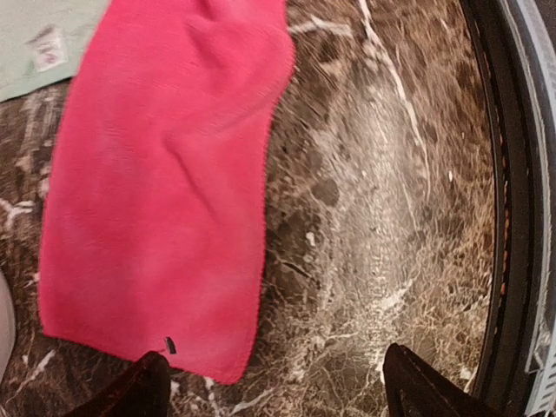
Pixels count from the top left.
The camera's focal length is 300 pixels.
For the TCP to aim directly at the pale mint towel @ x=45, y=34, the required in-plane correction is 0.19 m left and 0.15 m up.
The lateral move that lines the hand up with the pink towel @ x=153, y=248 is 0.07 m left.
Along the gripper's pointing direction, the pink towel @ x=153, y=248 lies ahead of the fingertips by 0.08 m.
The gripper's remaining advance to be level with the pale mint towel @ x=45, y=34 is 0.15 m.
